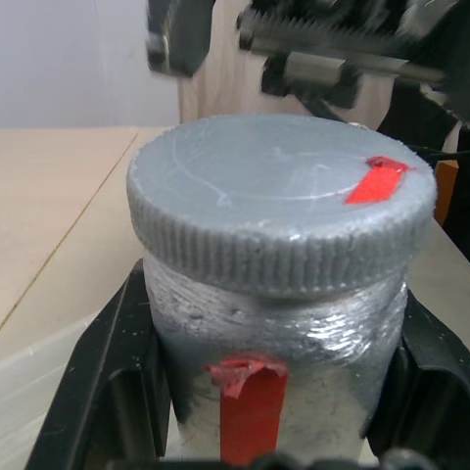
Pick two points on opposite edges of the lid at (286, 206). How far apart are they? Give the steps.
Actual size ~ 4.3 cm
Opposite edges: (129, 206), (432, 206)
Size in pixels = 432 - 129 = 303 px
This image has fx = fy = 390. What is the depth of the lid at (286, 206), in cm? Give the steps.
Depth = focal length * actual size / size in pixels = 390 * 4.3 / 303 = 5.5 cm
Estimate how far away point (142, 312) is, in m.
0.069
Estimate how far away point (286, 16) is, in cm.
10.3
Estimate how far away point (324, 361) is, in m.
0.056
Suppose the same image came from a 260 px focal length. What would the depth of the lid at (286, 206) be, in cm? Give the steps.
Depth = focal length * actual size / size in pixels = 260 * 4.3 / 303 = 3.7 cm
